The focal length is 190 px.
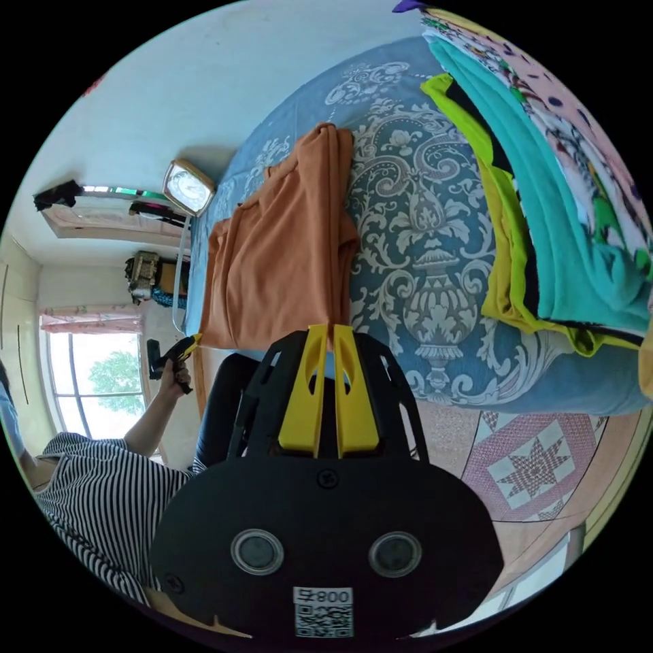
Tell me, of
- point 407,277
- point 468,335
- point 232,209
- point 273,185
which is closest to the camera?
point 468,335

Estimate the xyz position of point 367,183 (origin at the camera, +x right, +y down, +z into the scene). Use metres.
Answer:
(0.069, -0.264, 0.280)

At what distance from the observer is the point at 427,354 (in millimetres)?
220

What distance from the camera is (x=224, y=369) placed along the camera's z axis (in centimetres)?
60.4

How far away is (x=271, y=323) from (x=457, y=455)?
1058 millimetres

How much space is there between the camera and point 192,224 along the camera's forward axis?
1.325 m

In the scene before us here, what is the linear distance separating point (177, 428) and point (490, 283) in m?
4.981

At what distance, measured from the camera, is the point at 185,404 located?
10.678 feet

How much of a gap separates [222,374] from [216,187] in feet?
4.428

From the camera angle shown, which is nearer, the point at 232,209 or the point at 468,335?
the point at 468,335

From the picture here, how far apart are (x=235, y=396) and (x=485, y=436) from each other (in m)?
1.082

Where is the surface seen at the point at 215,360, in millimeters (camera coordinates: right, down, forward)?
(-2073, 539, 3114)

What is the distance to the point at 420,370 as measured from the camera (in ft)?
0.743

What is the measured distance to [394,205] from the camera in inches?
9.88

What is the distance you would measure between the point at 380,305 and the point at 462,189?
0.687 feet

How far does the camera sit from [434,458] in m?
0.796

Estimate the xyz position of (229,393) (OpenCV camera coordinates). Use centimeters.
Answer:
(-33.5, 20.8, 57.2)

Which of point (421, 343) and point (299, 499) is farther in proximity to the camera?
point (421, 343)

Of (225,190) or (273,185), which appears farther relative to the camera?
(225,190)

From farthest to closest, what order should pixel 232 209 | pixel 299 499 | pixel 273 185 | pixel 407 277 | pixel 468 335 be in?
pixel 232 209 > pixel 273 185 > pixel 407 277 > pixel 468 335 > pixel 299 499

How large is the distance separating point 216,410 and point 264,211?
0.637 metres

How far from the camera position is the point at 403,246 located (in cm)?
24.5

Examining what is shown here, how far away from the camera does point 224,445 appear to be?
525mm
